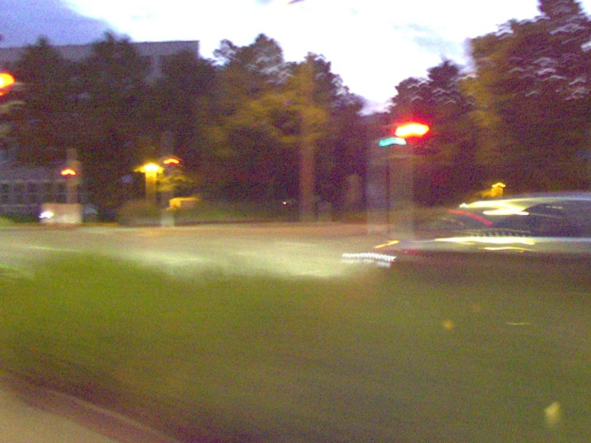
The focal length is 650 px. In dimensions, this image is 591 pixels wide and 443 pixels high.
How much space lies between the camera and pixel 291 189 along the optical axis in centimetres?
5560

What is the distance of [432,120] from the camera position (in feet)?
162

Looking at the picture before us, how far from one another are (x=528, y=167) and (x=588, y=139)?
94.5 feet

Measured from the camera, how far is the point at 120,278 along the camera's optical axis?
6.88m

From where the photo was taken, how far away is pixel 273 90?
42.4 meters

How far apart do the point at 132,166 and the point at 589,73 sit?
34860 mm

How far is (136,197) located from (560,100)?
32.5 m

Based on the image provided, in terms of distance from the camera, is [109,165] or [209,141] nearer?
[209,141]

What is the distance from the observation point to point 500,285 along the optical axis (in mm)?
6064

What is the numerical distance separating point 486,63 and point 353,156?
2283 centimetres

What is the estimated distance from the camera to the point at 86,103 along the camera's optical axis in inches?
2018

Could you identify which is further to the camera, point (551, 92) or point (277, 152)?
point (277, 152)

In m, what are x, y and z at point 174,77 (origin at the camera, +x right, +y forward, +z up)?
(-8.57, 48.16, 10.11)

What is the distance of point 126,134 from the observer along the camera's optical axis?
152 feet

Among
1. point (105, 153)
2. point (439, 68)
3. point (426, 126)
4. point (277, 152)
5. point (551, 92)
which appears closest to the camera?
point (551, 92)

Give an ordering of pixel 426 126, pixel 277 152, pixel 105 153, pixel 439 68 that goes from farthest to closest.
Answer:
pixel 105 153 → pixel 439 68 → pixel 426 126 → pixel 277 152

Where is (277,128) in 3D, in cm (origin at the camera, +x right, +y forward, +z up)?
(-101, 4067, 564)

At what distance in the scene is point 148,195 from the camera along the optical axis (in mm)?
48978

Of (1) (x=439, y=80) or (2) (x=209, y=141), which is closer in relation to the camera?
(2) (x=209, y=141)

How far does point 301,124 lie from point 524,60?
16079 mm

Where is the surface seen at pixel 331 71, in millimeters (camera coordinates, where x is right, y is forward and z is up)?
(3343, 57972, 13079)

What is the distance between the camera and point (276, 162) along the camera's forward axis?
153 ft

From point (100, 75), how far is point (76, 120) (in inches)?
164
